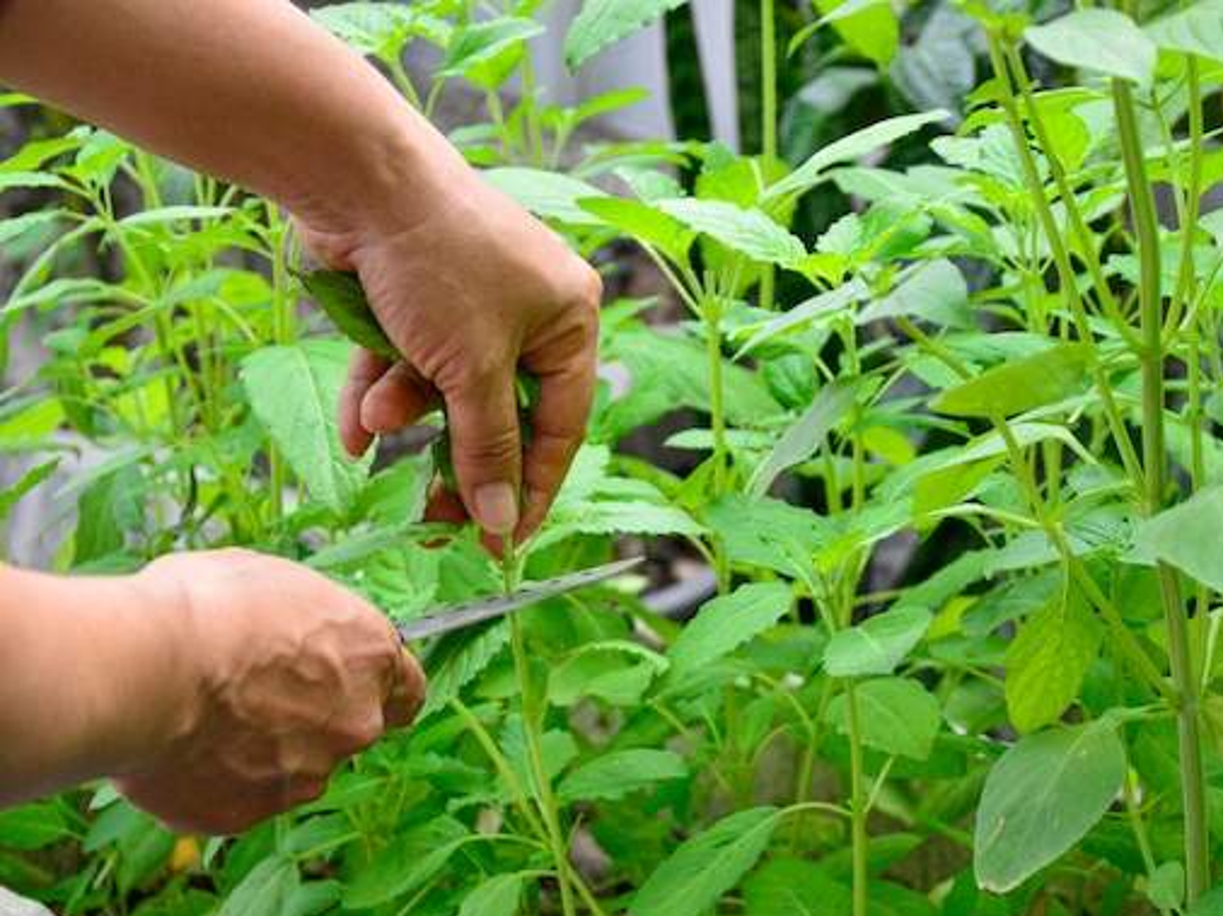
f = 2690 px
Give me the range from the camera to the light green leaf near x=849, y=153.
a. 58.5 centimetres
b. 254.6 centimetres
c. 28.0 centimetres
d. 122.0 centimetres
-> d
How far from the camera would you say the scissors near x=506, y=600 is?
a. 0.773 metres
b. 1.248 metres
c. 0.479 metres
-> b
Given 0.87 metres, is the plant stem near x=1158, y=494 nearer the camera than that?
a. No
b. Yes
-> a
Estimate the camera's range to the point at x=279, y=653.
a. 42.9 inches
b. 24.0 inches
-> a
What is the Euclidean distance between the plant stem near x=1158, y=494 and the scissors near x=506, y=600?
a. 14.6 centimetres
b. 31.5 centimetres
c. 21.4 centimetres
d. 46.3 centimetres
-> b
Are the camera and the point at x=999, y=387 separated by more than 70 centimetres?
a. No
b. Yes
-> b
